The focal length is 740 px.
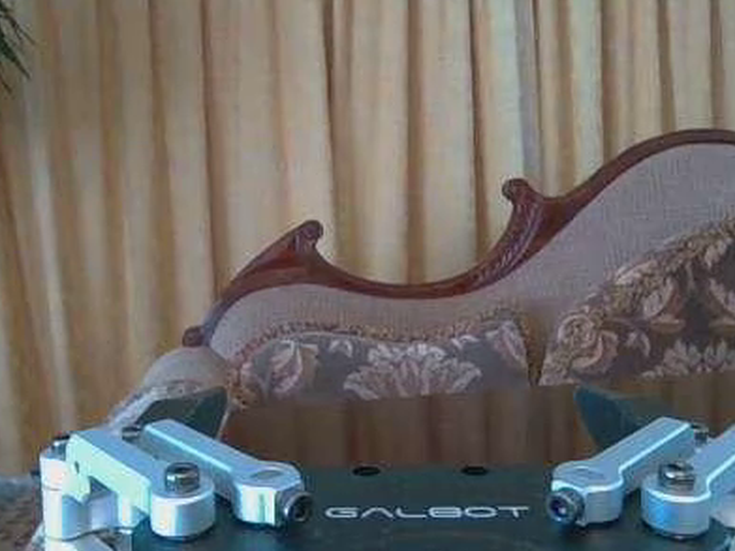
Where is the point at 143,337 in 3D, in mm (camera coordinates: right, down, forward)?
(-747, 205, 2488)

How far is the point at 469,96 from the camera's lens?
2.419 metres

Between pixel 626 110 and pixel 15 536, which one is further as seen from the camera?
pixel 626 110

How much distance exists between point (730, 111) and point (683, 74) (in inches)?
8.40

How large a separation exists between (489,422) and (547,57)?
2.034 metres

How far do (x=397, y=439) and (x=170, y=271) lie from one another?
1.915m

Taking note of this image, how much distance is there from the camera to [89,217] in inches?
94.20

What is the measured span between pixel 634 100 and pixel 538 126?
36.4 centimetres

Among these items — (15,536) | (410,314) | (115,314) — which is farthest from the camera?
(115,314)

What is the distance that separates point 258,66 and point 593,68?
1.127 meters

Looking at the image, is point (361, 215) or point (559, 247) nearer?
point (559, 247)

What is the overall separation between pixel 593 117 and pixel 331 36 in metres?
0.928

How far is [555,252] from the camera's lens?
1.981m

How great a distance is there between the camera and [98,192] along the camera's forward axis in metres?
2.385

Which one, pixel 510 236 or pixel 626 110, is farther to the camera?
pixel 626 110

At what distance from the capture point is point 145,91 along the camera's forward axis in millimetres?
2346

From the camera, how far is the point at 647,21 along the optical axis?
2496mm

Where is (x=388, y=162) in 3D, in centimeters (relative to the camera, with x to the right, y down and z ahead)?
(6.9, -37.7, 245.3)

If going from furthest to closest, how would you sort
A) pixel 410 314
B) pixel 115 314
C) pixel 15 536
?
1. pixel 115 314
2. pixel 15 536
3. pixel 410 314

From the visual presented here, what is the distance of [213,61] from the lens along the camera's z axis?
2.359 m

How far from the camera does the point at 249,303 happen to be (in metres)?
1.907

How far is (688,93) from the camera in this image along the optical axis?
254.6cm

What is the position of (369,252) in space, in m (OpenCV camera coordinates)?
(0.007, -0.078, 2.516)
